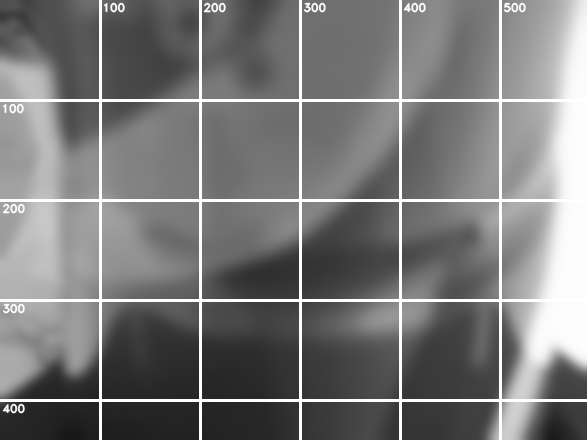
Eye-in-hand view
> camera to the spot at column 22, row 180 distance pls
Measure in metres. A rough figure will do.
roughly 0.17m
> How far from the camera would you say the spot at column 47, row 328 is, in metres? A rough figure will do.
roughly 0.22m
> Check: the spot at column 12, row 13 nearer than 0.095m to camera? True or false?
false
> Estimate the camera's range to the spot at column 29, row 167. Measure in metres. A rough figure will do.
roughly 0.17m
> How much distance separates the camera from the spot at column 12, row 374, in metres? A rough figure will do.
roughly 0.19m
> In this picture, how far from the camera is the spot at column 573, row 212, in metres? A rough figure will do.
roughly 0.34m
